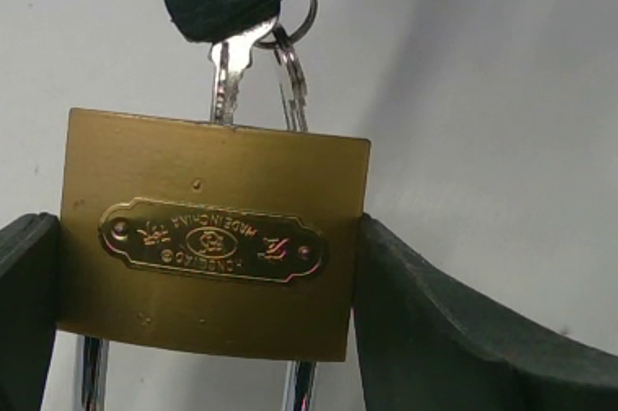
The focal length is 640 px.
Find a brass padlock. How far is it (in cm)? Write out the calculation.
Location: (211, 234)
Opposite edges: (196, 351), (220, 125)
Apparent size = √((220 − 196)² + (351 − 125)²) = 227 px
Actual size ≈ 4.9 cm
Distance = focal length × actual size / apparent size = 640 × 4.9 / 227 = 13.8 cm
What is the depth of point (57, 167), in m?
0.272
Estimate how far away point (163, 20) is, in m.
0.315
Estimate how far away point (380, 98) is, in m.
0.259
